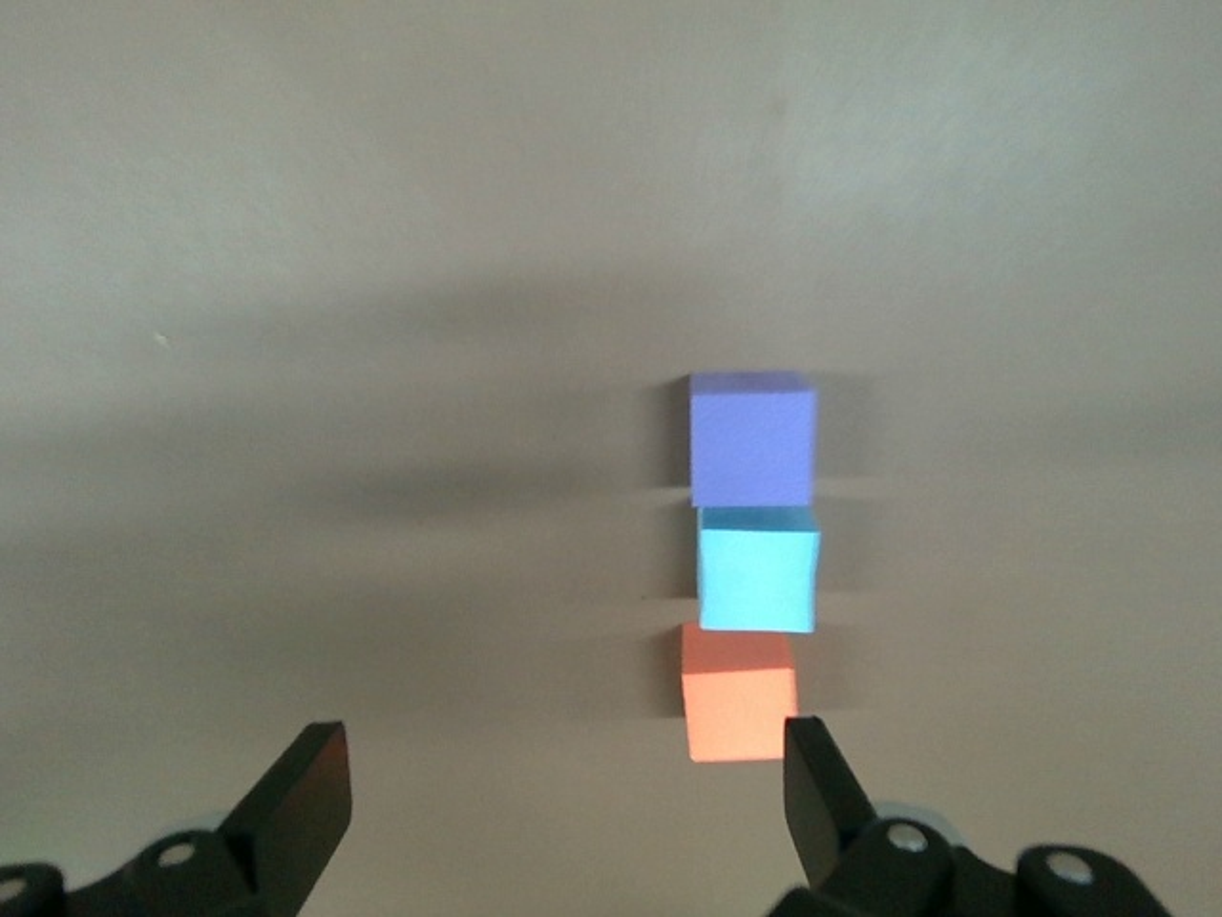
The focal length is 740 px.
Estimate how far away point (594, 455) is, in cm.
43.6
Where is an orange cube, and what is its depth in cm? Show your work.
Position in the image: (736, 694)
Endpoints: (682, 693), (797, 693)
Size in pixels = 797 - 682 = 115 px
Physical size: about 6.4 cm
Distance = focal length * physical size / size in pixels = 740 * 6.4 / 115 = 41.2 cm
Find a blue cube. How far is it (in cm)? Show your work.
Position in the image: (758, 572)
Endpoints: (697, 571), (816, 571)
Size in pixels = 816 - 697 = 119 px
Physical size: about 6.2 cm
Distance = focal length * physical size / size in pixels = 740 * 6.2 / 119 = 38.6 cm
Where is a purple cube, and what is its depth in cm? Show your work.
Position in the image: (753, 436)
Endpoints: (690, 440), (814, 440)
Size in pixels = 814 - 690 = 124 px
Physical size: about 6.0 cm
Distance = focal length * physical size / size in pixels = 740 * 6.0 / 124 = 35.8 cm
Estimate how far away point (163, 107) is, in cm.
39.3
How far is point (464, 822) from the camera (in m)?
0.538
